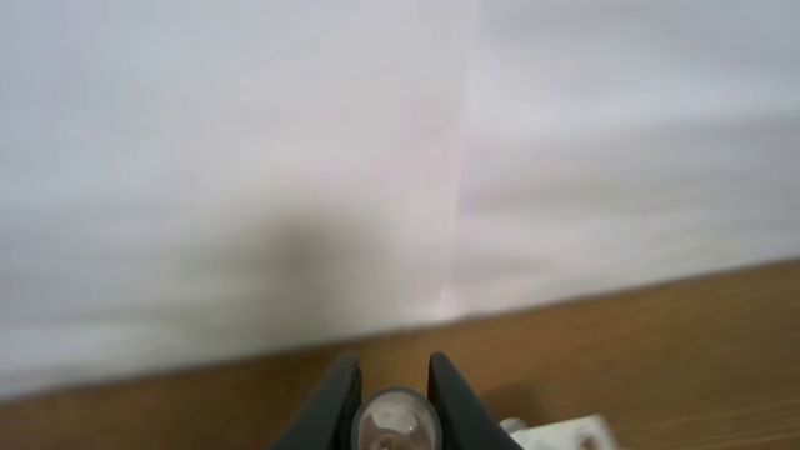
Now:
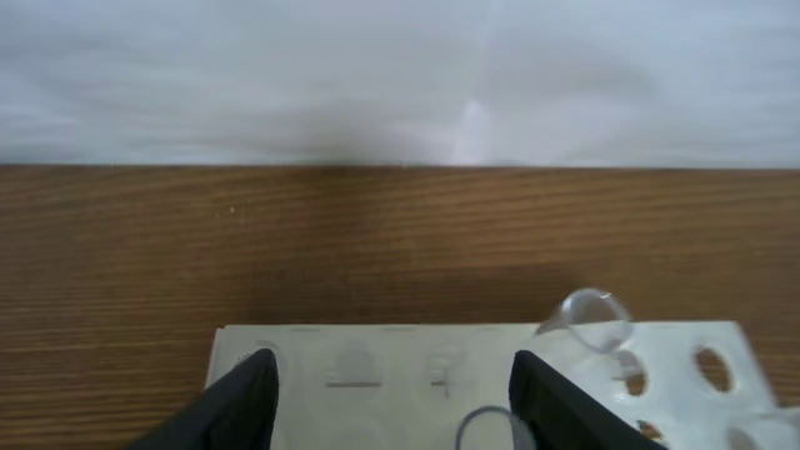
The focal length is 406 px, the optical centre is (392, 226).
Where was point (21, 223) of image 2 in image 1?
[163, 414]
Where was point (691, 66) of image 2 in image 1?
[573, 246]
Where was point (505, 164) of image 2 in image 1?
[478, 312]
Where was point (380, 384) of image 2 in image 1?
out of view
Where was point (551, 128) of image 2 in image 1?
[501, 288]
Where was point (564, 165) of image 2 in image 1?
[517, 305]
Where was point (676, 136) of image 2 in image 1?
[583, 277]
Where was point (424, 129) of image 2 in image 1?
[421, 304]
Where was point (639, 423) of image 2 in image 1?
out of view
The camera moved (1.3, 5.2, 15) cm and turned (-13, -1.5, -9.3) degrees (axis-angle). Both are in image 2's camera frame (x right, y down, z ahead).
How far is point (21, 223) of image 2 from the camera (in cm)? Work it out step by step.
Same point in image 1: (163, 414)
Lens distortion: small
Without the rotation = (163, 414) rotated by (13, 1.5, 9.3) degrees = (173, 275)
Shift in x = 173 − 21 = 152 px
Pixels from centre = 173 − 392 = -219 px
Depth = (focal length × move right − pixels from centre × move ahead) ÷ shift = (406 × 1.3 − (-219) × 15) ÷ 152 = (527.8 − (-3285)) ÷ 152 = 3812.8 ÷ 152 = 25.1 cm
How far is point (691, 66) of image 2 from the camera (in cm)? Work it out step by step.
Same point in image 1: (573, 246)
Lens distortion: small
Without the rotation = (573, 246) rotated by (13, 1.5, 9.3) degrees = (589, 184)
Shift in y = 184 − 66 = 118 px
Pixels from centre = 184 − 226 = -42 px
Depth = (focal length × move down − pixels from centre × move ahead) ÷ shift = (406 × 5.2 − (-42) × 15) ÷ 118 = (2111.2 − (-630)) ÷ 118 = 2741.2 ÷ 118 = 23.2 cm
